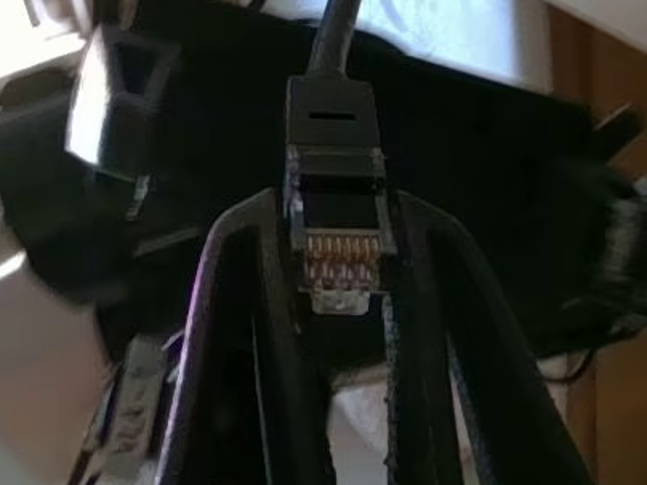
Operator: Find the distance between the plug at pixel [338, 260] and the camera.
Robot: It's 12.6 cm away.
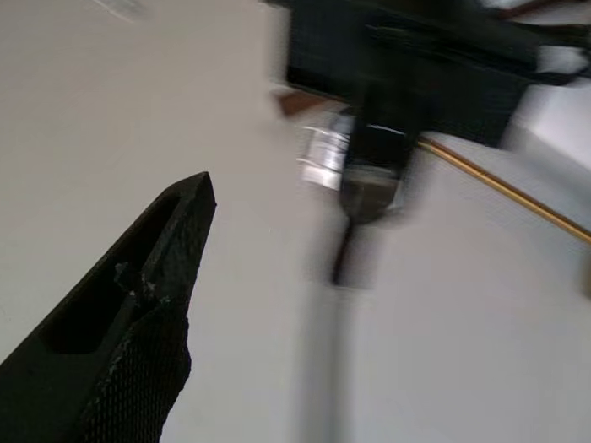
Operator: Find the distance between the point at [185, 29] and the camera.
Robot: It's 67.4 cm away.
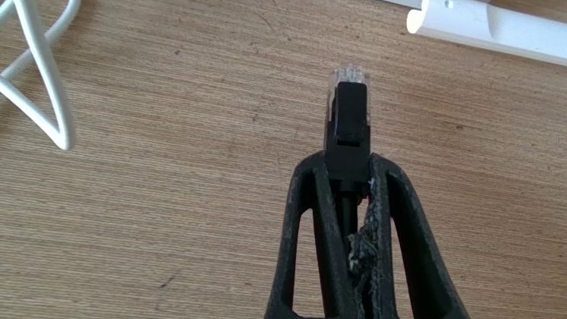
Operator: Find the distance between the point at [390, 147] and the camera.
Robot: It's 17.2 cm away.
